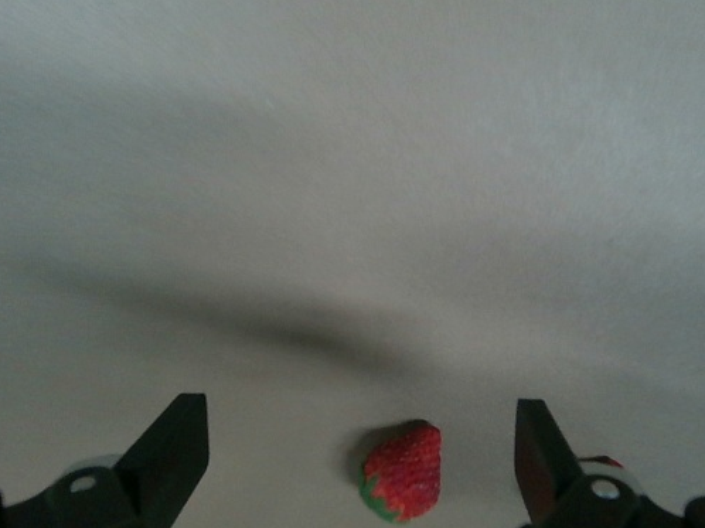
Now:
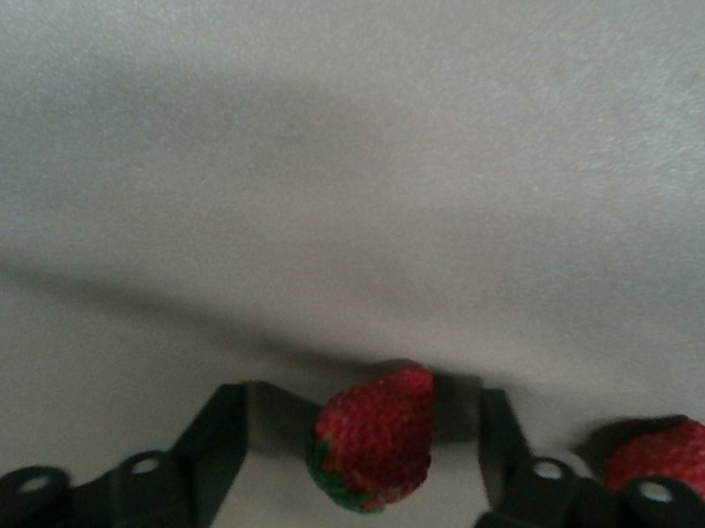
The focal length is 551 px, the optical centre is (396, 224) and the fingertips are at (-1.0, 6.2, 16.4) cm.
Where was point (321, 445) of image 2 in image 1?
[370, 479]
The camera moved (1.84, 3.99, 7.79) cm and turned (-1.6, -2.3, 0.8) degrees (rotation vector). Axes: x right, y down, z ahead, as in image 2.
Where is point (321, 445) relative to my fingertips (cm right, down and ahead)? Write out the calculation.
In image 1: (370, 479)
Lens distortion: small
With the camera's turn undone = (370, 479) rotated by (1.6, 2.3, -0.8) degrees = (396, 460)
Disparity in x = 396 − 321 = 75 px
Pixels from centre = 396 − 396 = 0 px
Depth = (focal length × move right − pixels from centre × move ahead) / disparity = (551 × 1.84 − 0 × 7.79) / 75 = (1013.84 − 0) / 75 = 1013.84 / 75 = 13.5 cm
Right of the camera = (x − centre x) × depth / focal length = (321 − 396) × 13.5 / 551 = -1.8 cm
Down from the camera = (y − centre y) × depth / focal length = (445 − 224) × 13.5 / 551 = 5.4 cm
From the fingertips = (right, down, depth) − fingertips = (-1.8, 5.4, 13.5) − (-1.0, 6.2, 16.4) = (-0.8, -0.8, -2.9) cm
Between the fingers? maybe
